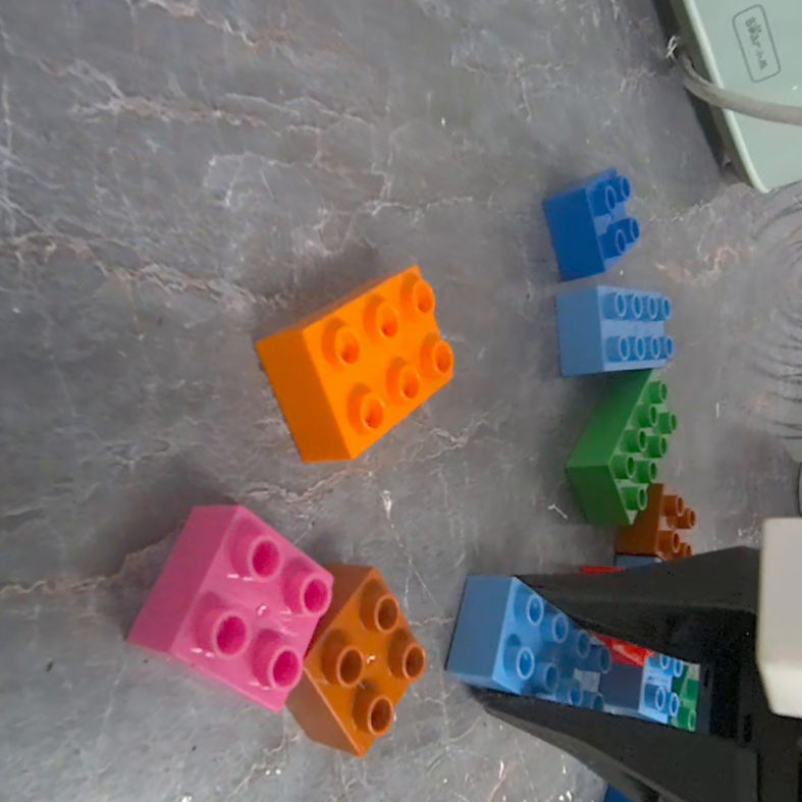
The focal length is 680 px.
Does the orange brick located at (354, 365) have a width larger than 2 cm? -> Yes
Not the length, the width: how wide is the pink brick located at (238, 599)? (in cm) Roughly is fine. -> 4 cm
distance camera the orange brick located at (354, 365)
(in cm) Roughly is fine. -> 16 cm
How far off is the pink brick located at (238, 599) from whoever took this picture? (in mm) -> 142 mm
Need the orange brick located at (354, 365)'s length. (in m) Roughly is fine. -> 0.05 m
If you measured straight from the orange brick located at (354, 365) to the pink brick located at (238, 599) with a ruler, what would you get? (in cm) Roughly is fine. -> 6 cm
